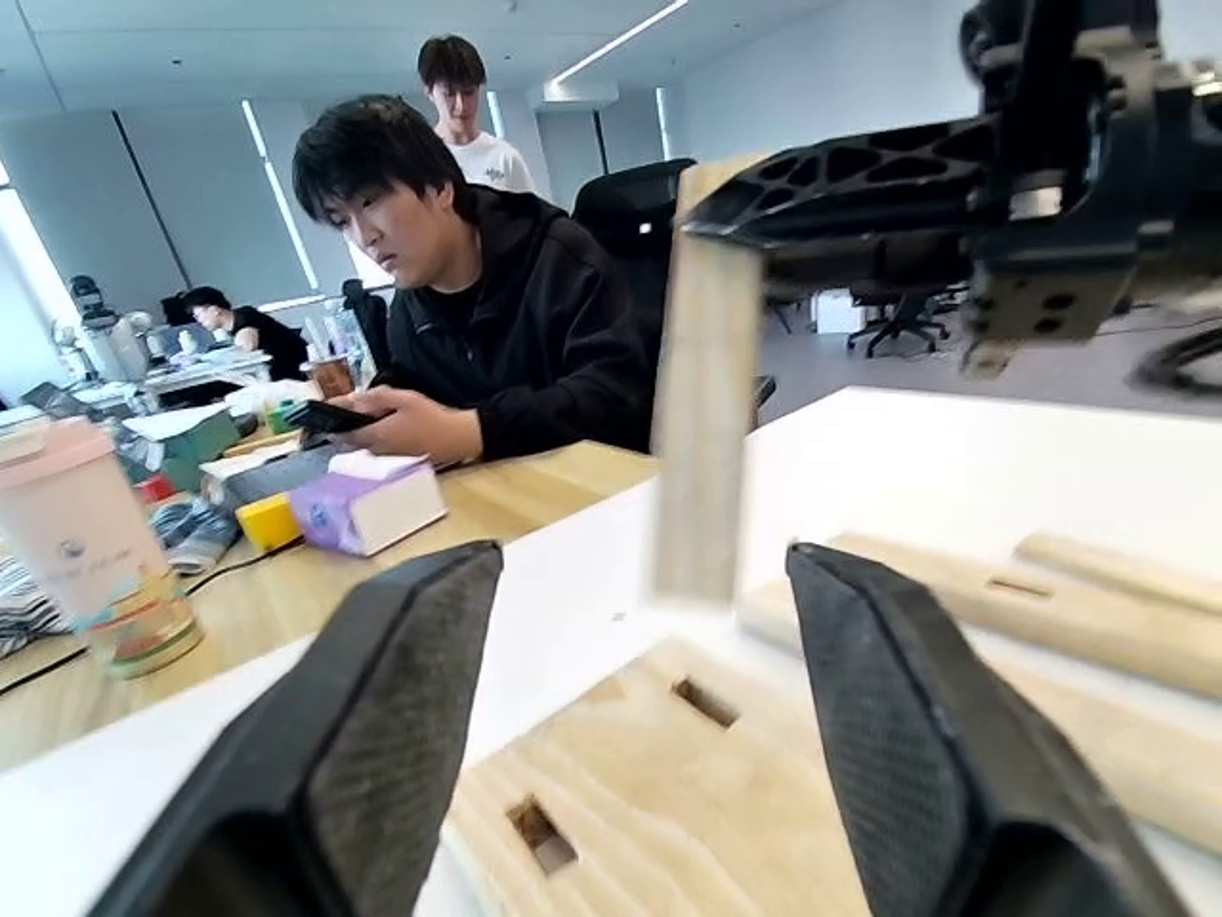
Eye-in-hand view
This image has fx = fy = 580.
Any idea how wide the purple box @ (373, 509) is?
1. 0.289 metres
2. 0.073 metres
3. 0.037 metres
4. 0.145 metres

4

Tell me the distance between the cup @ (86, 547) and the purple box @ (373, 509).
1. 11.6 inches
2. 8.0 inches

2

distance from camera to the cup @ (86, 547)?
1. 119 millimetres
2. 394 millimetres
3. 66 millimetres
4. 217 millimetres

2

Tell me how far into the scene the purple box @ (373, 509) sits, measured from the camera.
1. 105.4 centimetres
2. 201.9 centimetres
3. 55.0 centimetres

3

